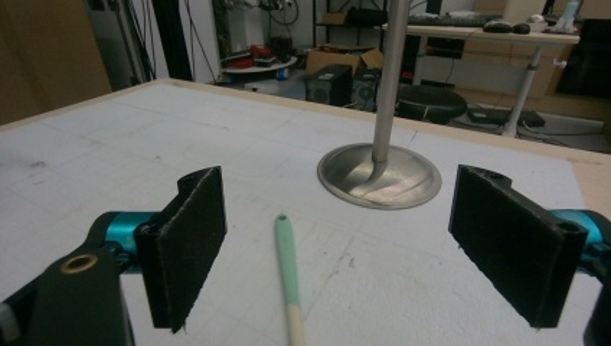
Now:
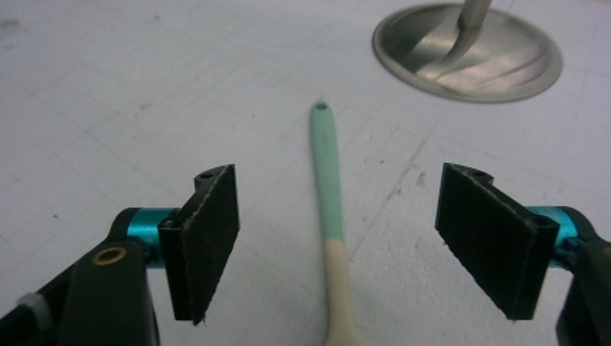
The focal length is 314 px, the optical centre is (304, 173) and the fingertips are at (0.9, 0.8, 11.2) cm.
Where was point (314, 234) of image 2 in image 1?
[279, 303]
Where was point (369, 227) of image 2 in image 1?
[317, 296]
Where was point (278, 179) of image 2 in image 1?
[254, 269]
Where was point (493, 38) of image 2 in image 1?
[398, 167]
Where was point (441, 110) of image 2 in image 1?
[364, 215]
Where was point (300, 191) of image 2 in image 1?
[269, 276]
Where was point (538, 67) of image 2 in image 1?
[427, 184]
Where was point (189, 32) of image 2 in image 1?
[183, 167]
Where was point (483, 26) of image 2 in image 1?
[388, 159]
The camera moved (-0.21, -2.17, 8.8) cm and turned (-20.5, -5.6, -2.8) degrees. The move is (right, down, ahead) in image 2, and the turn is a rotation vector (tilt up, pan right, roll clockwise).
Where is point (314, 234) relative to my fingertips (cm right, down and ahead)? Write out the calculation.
Match in image 1: (279, 303)
Lens distortion: small
With the camera's turn undone = (279, 303) rotated by (20.5, 5.6, 2.8) degrees = (308, 183)
Disparity in y = 183 − 234 = -51 px
Pixels from centre = 183 − 173 = 10 px
Depth = (focal length × move down − pixels from centre × move ahead) ÷ disparity = (314 × (-2.17) − 10 × 8.8) ÷ (-51) = (-681.38 − 88) ÷ (-51) = -769.38 ÷ (-51) = 15.1 cm
Right of the camera = (x − centre x) × depth ÷ focal length = (314 − 304) × 15.1 ÷ 314 = 0.5 cm
Down from the camera = (y − centre y) × depth ÷ focal length = (234 − 173) × 15.1 ÷ 314 = 2.9 cm
From the fingertips = (right, down, depth) − fingertips = (0.5, 2.9, 15.1) − (0.9, 0.8, 11.2) = (-0.4, 2.1, 3.9) cm
Between the fingers? no
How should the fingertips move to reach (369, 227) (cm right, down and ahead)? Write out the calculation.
Match in image 1: (317, 296)
Lens distortion: small
With the camera's turn undone = (317, 296) rotated by (20.5, 5.6, 2.8) degrees = (343, 179)
Disparity in y = 179 − 227 = -48 px
Pixels from centre = 179 − 173 = 6 px
Depth = (focal length × move down − pixels from centre × move ahead) ÷ disparity = (314 × (-2.17) − 6 × 8.8) ÷ (-48) = (-681.38 − 52.8) ÷ (-48) = -734.18 ÷ (-48) = 15.3 cm
Right of the camera = (x − centre x) × depth ÷ focal length = (369 − 304) × 15.3 ÷ 314 = 3.2 cm
Down from the camera = (y − centre y) × depth ÷ focal length = (227 − 173) × 15.3 ÷ 314 = 2.6 cm
From the fingertips = (right, down, depth) − fingertips = (3.2, 2.6, 15.3) − (0.9, 0.8, 11.2) = (2.3, 1.8, 4.1) cm
Between the fingers? no
